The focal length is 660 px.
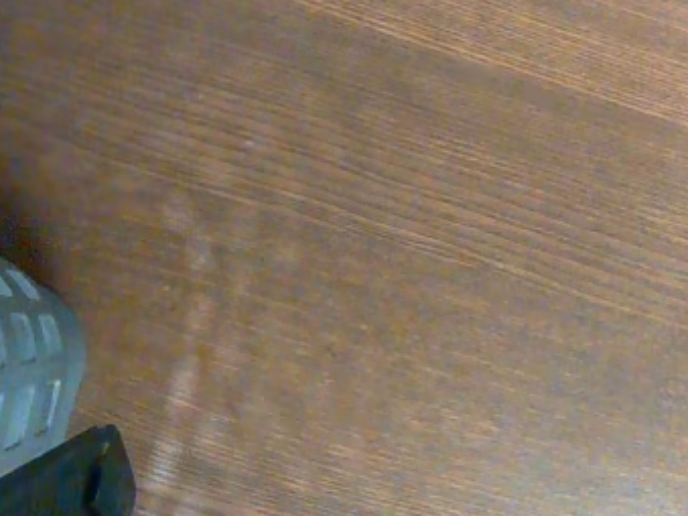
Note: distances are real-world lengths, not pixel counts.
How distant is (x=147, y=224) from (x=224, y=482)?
0.134m

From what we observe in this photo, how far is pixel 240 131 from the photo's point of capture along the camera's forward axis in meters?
0.354

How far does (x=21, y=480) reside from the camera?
8.4 centimetres

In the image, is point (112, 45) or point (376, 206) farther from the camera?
point (112, 45)

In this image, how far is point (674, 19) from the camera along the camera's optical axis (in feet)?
1.071

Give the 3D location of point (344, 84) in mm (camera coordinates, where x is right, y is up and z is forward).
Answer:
(1, 91, 348)

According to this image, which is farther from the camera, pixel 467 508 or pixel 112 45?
pixel 112 45

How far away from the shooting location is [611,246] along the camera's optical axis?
1.063 ft

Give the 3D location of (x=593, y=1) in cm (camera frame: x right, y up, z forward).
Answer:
(13.4, 13.9, 33.3)

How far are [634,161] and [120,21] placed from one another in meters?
0.281

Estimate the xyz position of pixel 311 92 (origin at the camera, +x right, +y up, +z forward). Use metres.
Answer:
(-0.016, 0.087, 0.350)

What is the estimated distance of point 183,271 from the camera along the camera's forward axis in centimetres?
35.2

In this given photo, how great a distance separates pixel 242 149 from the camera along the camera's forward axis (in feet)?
1.157

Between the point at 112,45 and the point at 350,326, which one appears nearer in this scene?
the point at 350,326

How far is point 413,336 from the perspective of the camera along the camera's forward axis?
33.5 centimetres

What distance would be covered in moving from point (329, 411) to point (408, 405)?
0.039 metres

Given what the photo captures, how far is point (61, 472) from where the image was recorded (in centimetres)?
8.8

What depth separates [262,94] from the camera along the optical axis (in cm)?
35.4

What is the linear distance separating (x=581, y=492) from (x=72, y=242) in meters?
0.286

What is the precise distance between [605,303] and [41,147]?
301mm

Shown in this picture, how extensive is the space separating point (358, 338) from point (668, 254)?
0.166 meters
